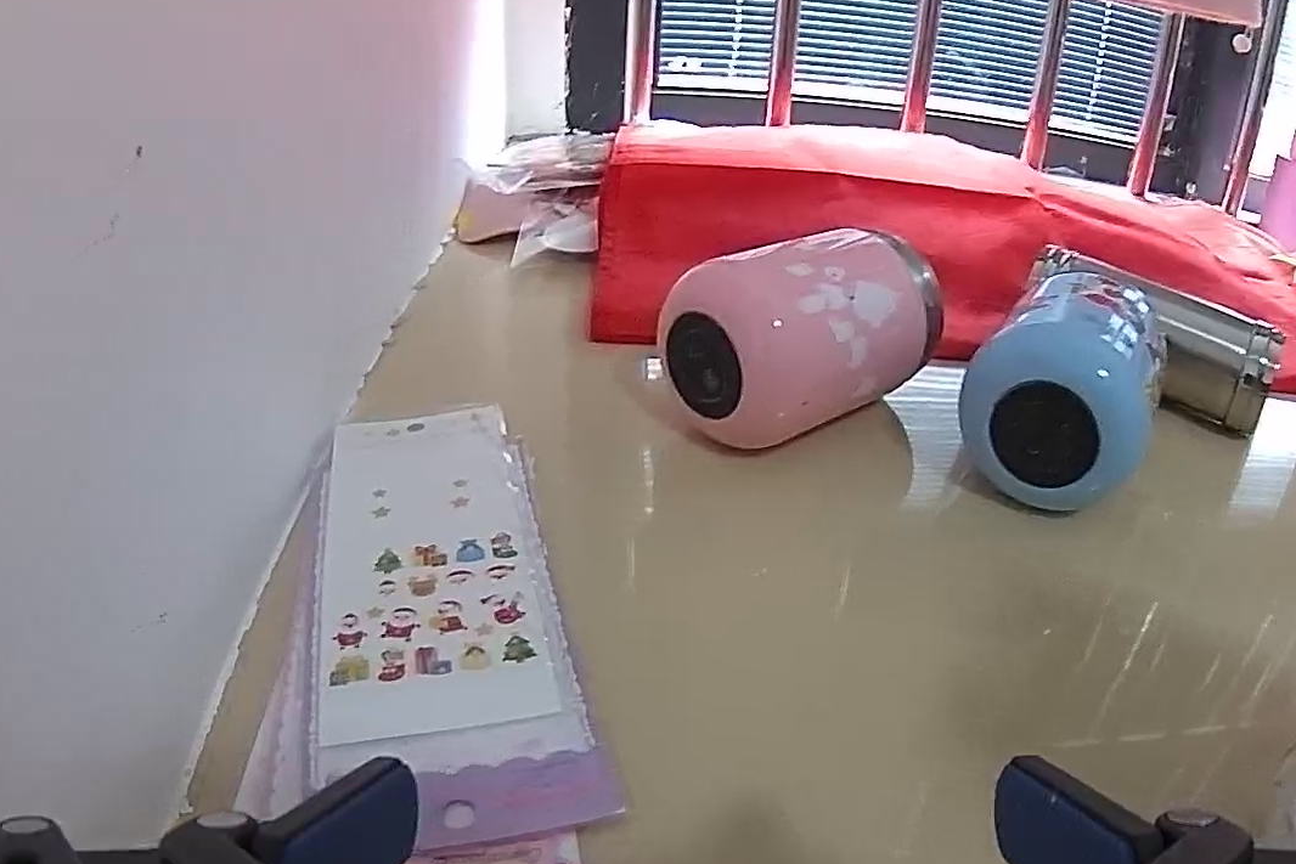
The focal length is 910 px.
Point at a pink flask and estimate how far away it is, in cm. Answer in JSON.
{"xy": [783, 336], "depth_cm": 34.3}
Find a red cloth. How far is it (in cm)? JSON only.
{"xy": [682, 198], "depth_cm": 56.5}
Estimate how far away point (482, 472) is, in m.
0.360
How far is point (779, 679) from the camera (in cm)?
28.6
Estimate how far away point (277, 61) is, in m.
0.276
